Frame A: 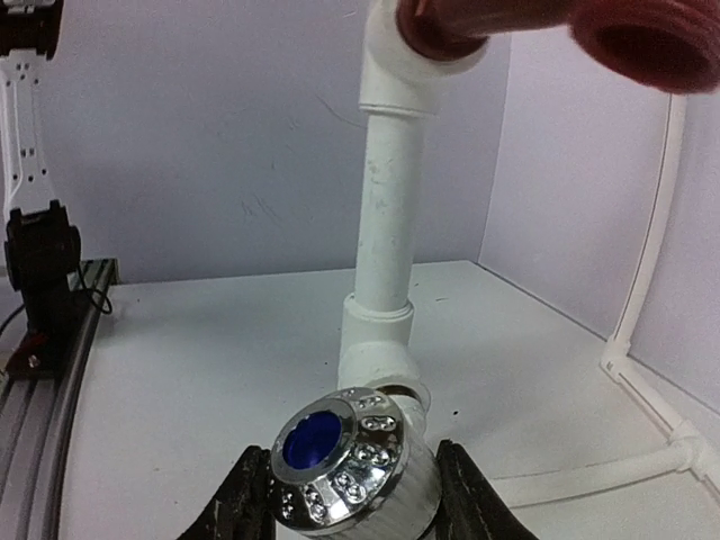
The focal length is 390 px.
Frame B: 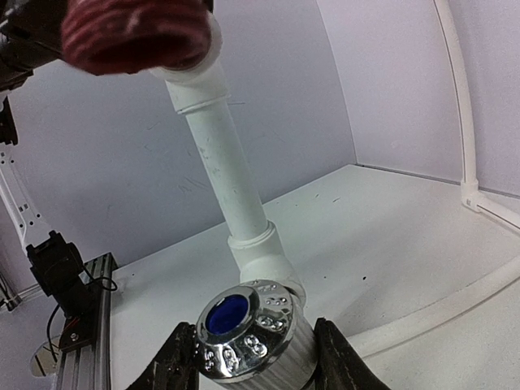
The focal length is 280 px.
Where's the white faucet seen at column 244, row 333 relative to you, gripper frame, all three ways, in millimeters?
5 to the left, 16 up, 10 back
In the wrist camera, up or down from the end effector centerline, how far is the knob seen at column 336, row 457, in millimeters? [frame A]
22 up
